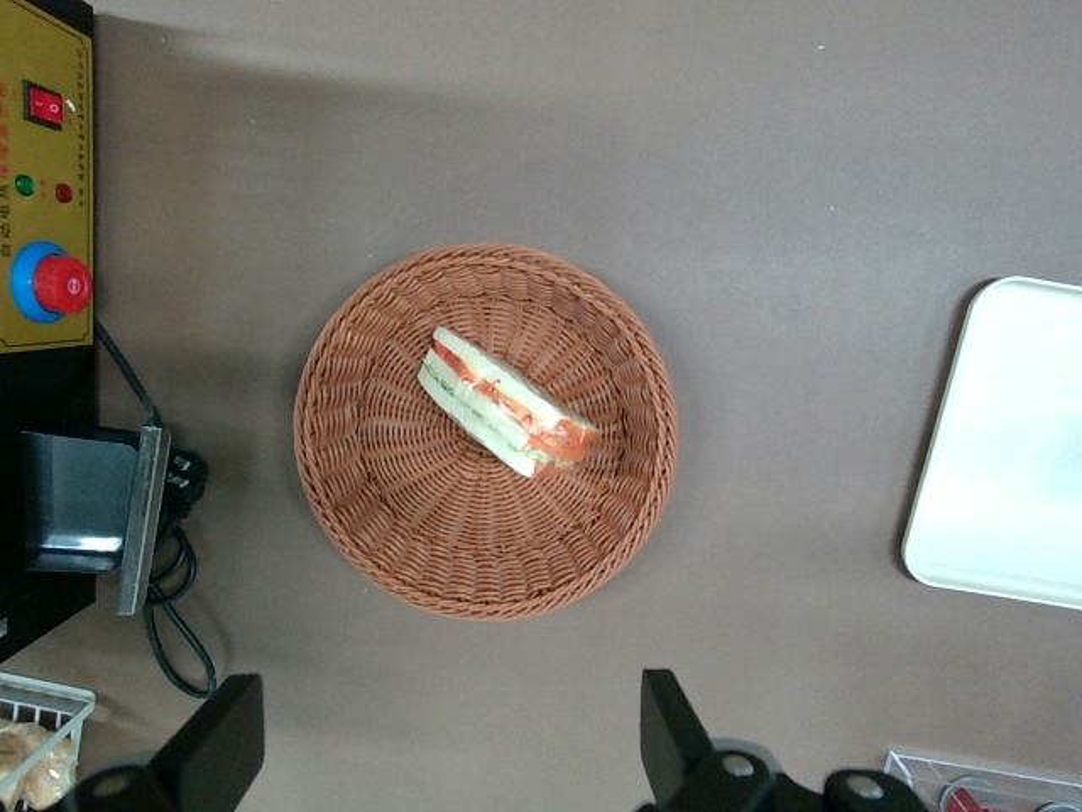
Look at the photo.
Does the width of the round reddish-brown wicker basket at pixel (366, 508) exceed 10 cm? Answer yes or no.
Yes.
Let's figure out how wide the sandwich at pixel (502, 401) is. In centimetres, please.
It measures about 5.4 cm.
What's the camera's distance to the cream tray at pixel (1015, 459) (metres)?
About 0.547 m.
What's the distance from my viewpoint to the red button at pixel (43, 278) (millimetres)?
About 450 mm from the camera.
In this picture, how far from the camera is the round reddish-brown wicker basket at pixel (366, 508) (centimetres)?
Maybe 53.6 cm.
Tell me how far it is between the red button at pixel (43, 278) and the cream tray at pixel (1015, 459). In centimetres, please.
I'd say 76.0 cm.
